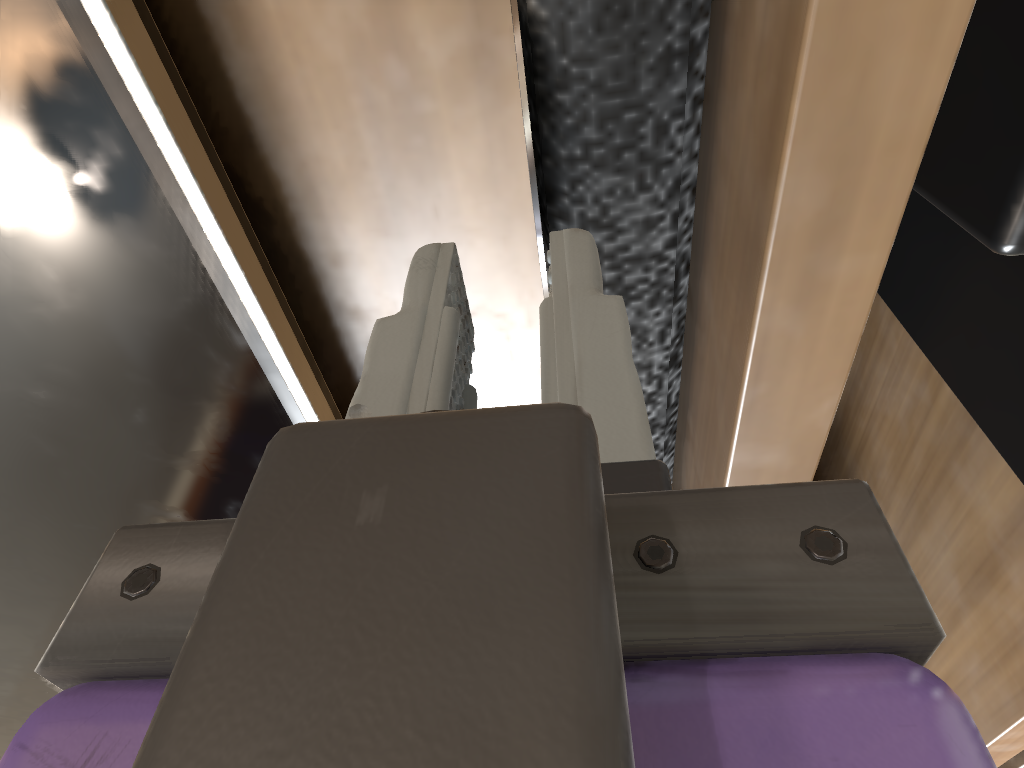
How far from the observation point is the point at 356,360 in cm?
43.3

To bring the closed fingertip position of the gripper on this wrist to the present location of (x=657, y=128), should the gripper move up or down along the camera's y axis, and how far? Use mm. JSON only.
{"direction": "up", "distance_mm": 46}

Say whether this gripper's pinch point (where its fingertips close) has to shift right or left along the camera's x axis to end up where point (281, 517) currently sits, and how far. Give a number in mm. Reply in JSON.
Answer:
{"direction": "left", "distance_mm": 18}

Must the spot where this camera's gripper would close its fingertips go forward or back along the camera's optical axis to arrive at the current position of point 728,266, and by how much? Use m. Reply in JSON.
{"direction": "forward", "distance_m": 0.021}

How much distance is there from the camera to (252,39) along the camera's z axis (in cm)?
29.1

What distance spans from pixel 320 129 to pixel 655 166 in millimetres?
212

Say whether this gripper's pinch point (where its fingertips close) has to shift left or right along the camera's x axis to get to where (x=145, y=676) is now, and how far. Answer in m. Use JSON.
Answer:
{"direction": "left", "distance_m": 0.039}

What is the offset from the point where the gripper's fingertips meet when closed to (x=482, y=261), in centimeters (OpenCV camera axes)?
(-1.7, -5.0, 22.2)

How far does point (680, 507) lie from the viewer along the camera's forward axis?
0.237 feet

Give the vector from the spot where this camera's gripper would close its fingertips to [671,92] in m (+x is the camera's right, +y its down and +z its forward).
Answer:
(0.044, -0.054, 0.010)

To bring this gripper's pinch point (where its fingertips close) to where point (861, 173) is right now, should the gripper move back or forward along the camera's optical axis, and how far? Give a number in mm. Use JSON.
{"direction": "back", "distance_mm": 24}

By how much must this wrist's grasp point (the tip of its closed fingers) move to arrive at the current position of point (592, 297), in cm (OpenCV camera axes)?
(1.7, 0.8, -3.5)

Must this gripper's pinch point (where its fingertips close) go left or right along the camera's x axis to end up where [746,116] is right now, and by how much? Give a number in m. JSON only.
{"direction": "right", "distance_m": 0.057}

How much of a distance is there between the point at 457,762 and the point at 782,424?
175 millimetres

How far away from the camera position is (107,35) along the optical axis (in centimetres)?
22.7

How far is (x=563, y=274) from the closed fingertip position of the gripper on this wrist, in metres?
0.028

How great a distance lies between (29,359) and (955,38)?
414 millimetres

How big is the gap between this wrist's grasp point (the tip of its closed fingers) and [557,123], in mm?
53

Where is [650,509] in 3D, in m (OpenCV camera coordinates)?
(0.016, 0.015, 0.072)

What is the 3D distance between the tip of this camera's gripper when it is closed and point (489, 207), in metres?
0.212
